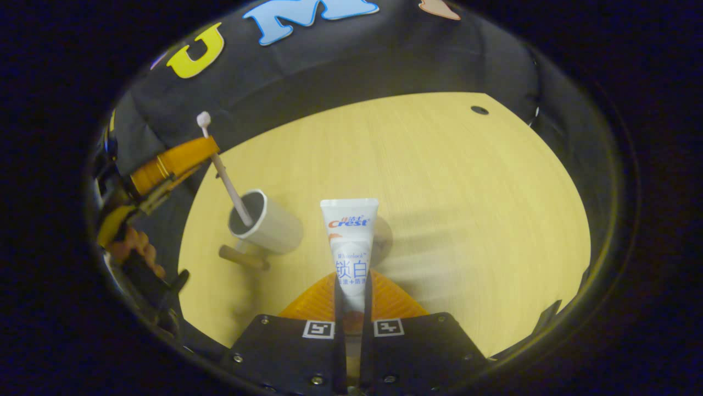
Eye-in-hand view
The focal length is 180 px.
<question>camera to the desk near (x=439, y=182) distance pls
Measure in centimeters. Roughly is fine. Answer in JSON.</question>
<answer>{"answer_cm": 26}</answer>
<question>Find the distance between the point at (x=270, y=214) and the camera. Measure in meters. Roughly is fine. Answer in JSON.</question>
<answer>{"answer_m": 0.20}</answer>
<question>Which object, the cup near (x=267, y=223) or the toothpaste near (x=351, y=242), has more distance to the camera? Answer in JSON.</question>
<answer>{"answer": "cup"}</answer>
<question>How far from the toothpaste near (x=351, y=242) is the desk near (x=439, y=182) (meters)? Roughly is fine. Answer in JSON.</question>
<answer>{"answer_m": 0.22}</answer>
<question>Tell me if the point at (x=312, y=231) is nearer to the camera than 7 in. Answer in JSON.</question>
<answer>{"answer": false}</answer>
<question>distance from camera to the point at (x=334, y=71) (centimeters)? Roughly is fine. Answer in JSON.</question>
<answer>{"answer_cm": 39}</answer>
